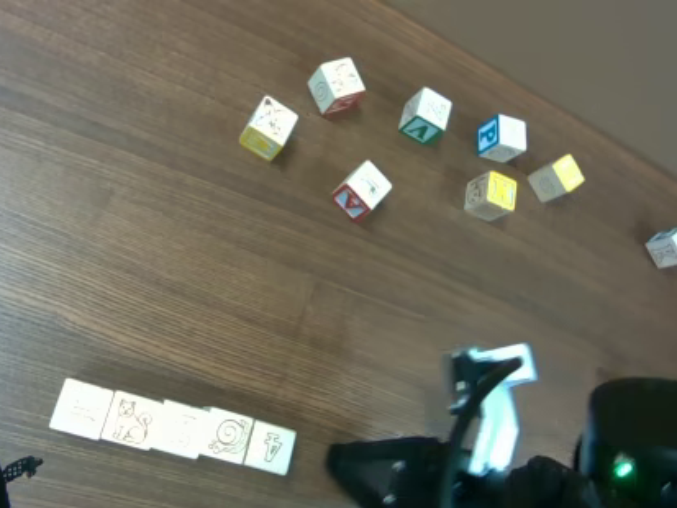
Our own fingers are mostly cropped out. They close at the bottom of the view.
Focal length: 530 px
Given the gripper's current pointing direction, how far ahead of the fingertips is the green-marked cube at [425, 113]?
395 mm
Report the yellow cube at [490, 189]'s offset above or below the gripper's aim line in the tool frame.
down 45 mm
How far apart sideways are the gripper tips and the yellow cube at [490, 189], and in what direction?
right 189 mm
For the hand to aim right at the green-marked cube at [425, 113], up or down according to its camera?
up
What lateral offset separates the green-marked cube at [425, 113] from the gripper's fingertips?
right 130 mm
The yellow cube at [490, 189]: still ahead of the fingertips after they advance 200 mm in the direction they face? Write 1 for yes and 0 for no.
1
